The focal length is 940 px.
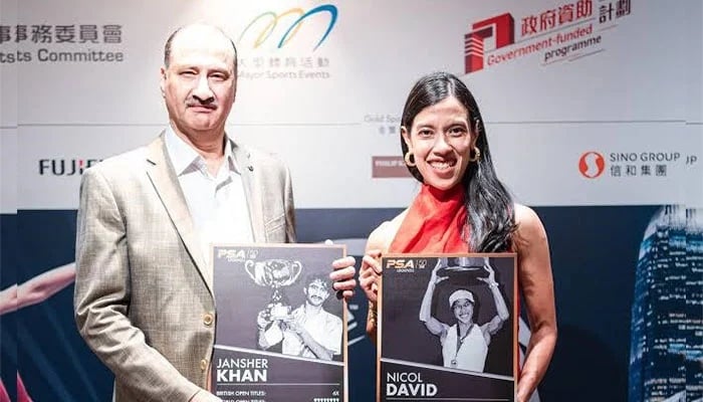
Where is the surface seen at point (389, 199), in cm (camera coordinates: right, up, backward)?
(17, 1, -411)

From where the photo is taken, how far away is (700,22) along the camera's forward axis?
416 cm

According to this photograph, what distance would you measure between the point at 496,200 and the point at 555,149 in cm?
125

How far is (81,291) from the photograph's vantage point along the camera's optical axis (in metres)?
2.70

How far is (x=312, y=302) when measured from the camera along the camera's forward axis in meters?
2.76

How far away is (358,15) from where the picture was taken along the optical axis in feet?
13.3

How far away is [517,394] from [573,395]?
1459 millimetres

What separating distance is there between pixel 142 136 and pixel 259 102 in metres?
0.53

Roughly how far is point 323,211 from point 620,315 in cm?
141

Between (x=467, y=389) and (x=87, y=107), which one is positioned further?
(x=87, y=107)

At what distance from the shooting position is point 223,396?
2.72 metres

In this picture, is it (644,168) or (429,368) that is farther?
(644,168)

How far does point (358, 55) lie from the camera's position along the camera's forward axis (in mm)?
4070

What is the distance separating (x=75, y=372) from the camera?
4.11 m

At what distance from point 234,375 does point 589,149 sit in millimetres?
2106

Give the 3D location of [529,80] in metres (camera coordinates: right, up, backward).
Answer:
(0.78, 0.53, -4.11)

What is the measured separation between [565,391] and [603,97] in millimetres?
1323

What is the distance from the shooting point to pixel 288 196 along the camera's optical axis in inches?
124

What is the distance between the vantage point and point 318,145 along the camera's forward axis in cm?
409

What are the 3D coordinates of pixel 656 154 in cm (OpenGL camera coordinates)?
(136, 21, -417)
